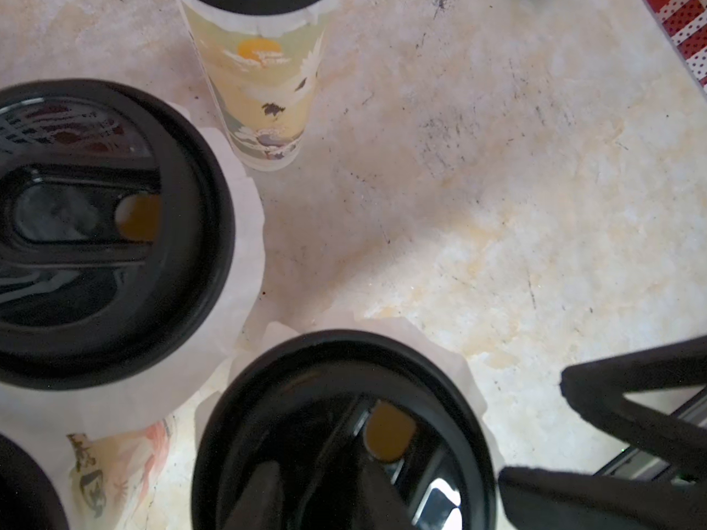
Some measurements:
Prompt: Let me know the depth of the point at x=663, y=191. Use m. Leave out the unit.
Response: 0.383

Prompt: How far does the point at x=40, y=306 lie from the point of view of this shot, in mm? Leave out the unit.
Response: 85

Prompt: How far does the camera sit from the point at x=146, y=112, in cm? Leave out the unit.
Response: 10.0

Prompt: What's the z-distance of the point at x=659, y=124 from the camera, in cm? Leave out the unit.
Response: 39.6

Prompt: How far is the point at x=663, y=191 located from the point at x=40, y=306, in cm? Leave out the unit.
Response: 47.9

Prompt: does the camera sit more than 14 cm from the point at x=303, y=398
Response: No

